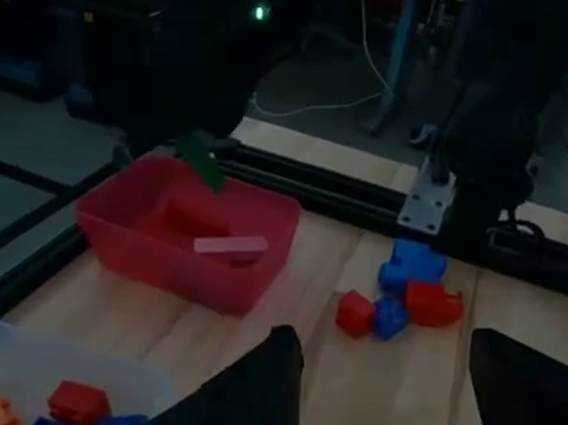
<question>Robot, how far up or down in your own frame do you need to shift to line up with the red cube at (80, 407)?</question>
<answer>The red cube at (80, 407) is 14.6 centimeters down.</answer>
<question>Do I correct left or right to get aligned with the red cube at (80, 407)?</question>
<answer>left</answer>
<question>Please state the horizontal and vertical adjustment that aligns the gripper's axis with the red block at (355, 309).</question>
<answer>The gripper should go 0.4 centimeters to the left and 13.1 centimeters down.</answer>
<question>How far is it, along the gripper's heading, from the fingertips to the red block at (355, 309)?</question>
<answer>The red block at (355, 309): 30.9 centimeters.</answer>
